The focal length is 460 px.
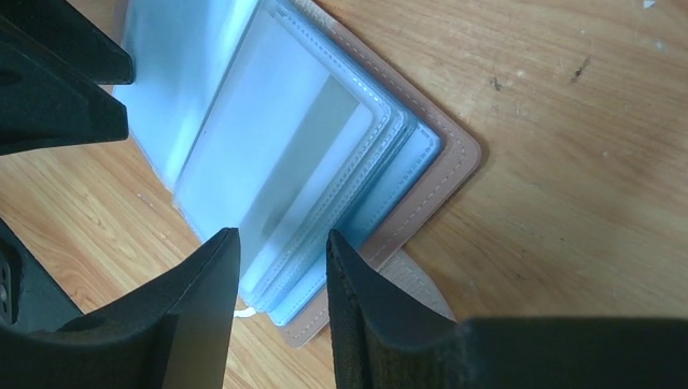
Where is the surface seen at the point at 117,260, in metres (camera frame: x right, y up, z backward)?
(-0.126, -0.037, -0.248)

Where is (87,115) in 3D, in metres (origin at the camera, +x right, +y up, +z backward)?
(-0.084, 0.026, -0.143)

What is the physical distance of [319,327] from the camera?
0.558 ft

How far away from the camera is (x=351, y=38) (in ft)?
0.45

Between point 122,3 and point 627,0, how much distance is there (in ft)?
0.62

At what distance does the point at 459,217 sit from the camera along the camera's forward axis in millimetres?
135

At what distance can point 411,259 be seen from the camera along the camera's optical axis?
0.480ft

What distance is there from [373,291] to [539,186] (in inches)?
2.22

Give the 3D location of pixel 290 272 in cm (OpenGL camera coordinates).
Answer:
(-1.9, -2.7, -16.0)

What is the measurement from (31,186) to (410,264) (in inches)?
10.73

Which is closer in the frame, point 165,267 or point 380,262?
point 380,262

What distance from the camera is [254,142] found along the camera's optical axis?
0.512ft

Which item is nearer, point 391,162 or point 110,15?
point 391,162

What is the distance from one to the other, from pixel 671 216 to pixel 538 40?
0.05 m

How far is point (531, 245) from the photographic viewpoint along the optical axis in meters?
0.13

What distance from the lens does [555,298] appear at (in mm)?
127

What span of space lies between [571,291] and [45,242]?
31.3 cm

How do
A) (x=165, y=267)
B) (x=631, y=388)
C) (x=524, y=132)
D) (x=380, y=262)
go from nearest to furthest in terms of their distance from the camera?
1. (x=631, y=388)
2. (x=524, y=132)
3. (x=380, y=262)
4. (x=165, y=267)

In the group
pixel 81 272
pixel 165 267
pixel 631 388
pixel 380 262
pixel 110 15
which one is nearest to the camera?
pixel 631 388

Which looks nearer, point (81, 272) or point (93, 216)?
point (93, 216)

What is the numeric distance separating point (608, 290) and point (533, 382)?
0.334ft

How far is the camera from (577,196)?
0.12 m

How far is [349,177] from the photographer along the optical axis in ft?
0.45
